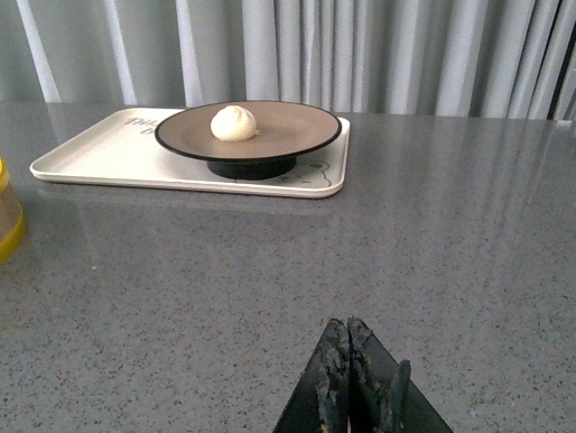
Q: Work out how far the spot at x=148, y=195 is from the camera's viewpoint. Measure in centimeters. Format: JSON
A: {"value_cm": 50.4}
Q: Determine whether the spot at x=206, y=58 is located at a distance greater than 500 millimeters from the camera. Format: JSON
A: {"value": true}
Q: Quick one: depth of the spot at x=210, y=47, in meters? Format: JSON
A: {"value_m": 0.777}
